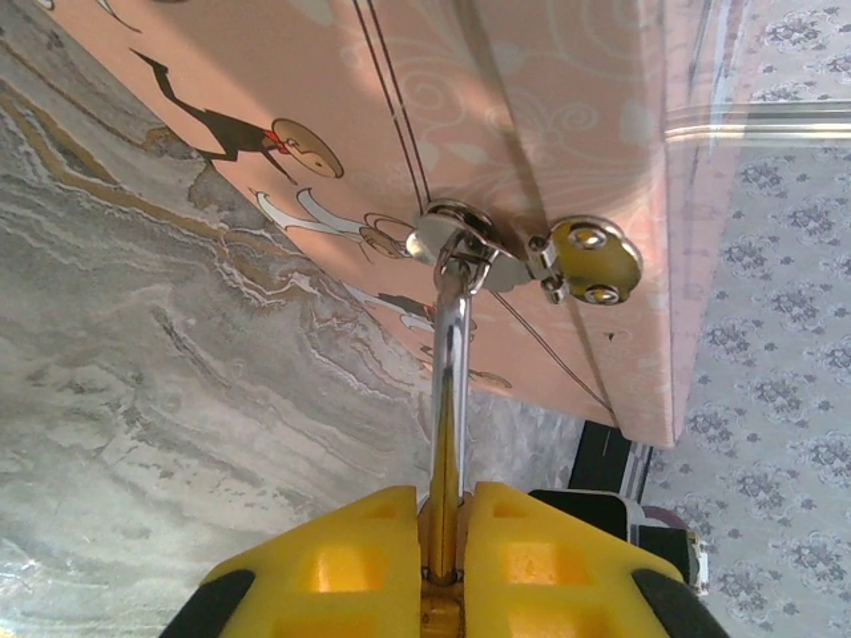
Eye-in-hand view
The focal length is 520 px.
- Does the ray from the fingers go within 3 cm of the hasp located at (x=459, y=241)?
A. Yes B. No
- B
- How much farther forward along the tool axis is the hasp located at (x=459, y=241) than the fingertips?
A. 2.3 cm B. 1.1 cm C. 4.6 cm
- B
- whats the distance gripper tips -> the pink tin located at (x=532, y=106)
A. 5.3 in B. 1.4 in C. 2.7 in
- C
